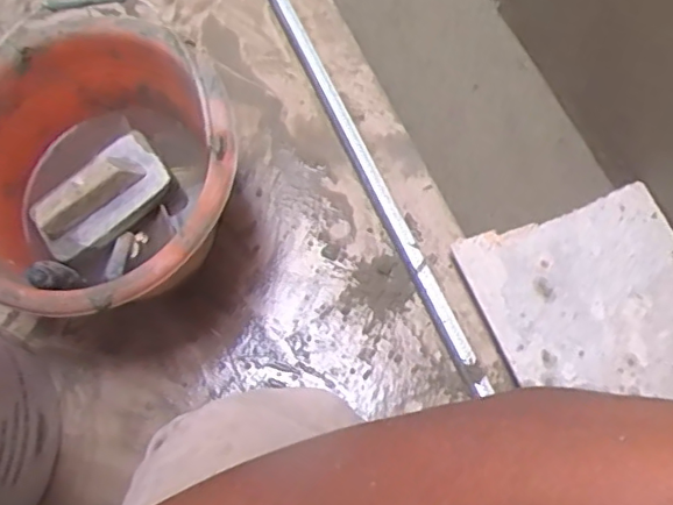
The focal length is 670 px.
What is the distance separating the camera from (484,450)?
19.6cm

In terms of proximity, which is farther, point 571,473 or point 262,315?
point 262,315

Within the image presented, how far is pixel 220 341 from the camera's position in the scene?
750 mm

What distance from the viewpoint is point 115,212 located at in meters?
0.674

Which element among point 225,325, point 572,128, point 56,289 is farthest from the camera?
point 572,128

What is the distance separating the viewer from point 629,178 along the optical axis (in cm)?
77.7

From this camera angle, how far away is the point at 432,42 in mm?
907

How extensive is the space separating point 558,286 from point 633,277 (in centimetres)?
8.5

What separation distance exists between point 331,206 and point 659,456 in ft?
2.056

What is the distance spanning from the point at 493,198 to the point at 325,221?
0.213 m

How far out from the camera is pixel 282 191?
794mm

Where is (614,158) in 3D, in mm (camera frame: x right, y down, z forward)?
(333, -112, 806)

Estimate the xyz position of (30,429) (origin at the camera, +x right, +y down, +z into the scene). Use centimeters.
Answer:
(-29.6, 17.2, 65.8)

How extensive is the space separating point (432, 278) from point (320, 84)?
0.890ft

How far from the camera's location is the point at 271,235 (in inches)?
30.57

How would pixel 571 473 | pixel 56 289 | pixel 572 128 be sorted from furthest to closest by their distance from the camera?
1. pixel 572 128
2. pixel 56 289
3. pixel 571 473

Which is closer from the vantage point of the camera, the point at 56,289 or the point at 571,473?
the point at 571,473

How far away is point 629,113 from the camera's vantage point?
2.458 feet

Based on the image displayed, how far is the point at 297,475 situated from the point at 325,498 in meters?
0.014

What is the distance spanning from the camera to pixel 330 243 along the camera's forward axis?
77.1 centimetres

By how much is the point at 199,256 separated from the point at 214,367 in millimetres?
123

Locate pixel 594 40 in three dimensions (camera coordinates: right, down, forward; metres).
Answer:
(0.292, -0.241, 0.761)
